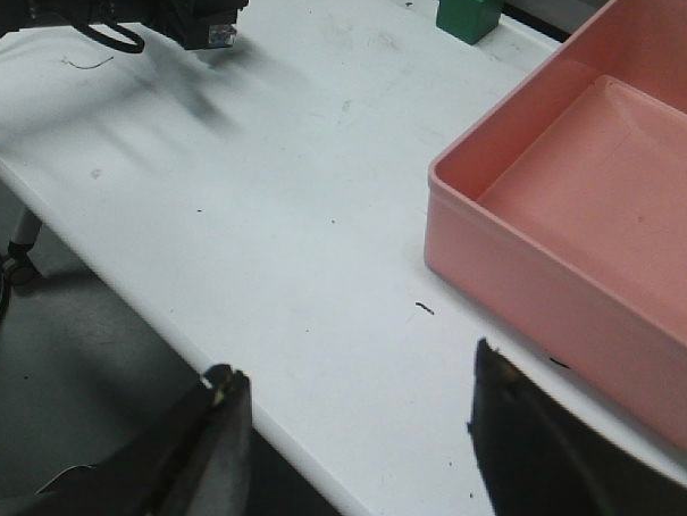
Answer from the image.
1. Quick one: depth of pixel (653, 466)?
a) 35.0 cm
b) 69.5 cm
a
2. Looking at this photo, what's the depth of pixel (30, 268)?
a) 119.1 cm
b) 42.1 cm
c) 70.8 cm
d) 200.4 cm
a
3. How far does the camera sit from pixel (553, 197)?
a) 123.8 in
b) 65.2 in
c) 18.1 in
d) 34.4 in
c
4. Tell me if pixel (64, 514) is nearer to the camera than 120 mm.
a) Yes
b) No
a
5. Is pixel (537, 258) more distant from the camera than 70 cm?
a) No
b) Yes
a
